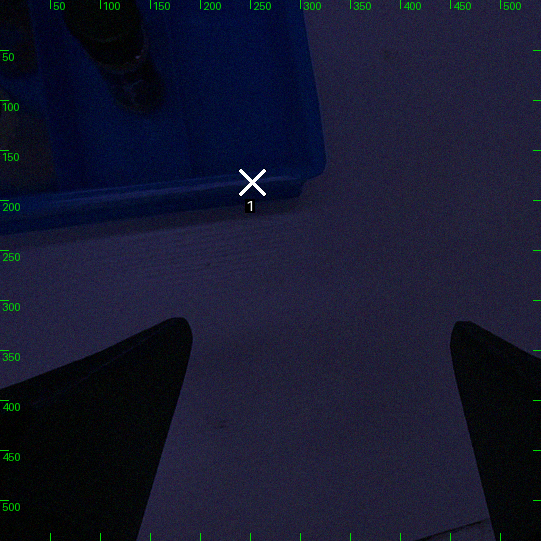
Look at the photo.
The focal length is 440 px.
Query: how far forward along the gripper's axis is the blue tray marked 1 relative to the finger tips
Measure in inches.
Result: 6in
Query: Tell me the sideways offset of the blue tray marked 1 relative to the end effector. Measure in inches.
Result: 2in to the left
